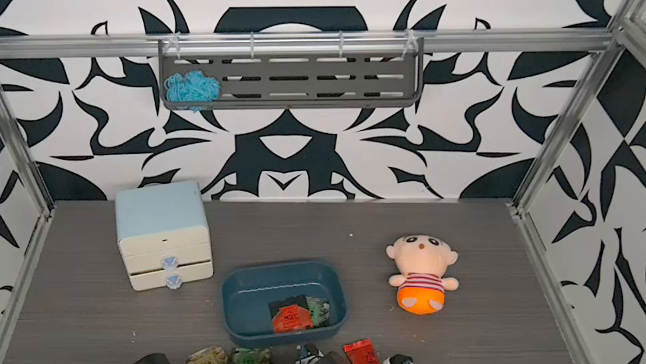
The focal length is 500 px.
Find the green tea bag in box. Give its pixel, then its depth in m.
(320, 309), 1.026 m
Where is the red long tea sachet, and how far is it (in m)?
(363, 359), 0.952 m
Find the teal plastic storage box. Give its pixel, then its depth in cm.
(248, 291), 105.3 cm
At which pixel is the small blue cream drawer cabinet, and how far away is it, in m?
(164, 237), 0.968 m
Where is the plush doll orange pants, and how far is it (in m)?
(421, 283), 1.006 m
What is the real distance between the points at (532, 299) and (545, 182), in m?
0.304
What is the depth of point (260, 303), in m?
1.039
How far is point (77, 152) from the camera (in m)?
1.160
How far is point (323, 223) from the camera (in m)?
1.231
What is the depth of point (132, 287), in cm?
104.0
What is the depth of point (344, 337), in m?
0.989
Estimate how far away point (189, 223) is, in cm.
97.8
